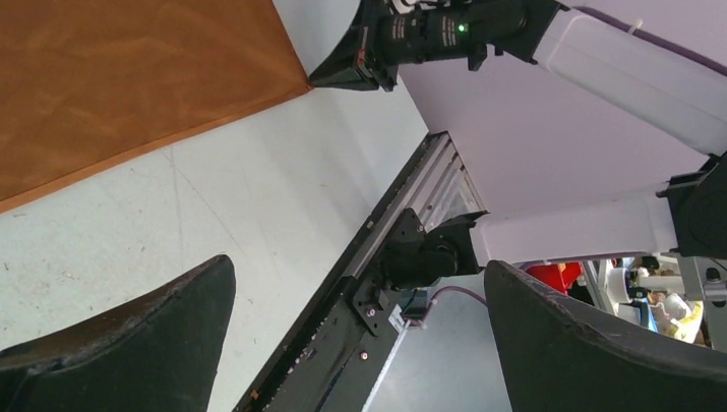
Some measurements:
[request] Which one's nearer, the spot at 614,267 or the spot at 221,222?
[reply] The spot at 221,222
[request] Work out which of the spot at 545,63 and the spot at 674,20 is closer to the camera.
[reply] The spot at 545,63
[request] If you measured from the camera, how much farther would the spot at 583,210 be than the spot at 4,274?
[reply] Around 127 millimetres
[request] Check: the spot at 297,285 nearer than 300 millimetres to camera?
[reply] No
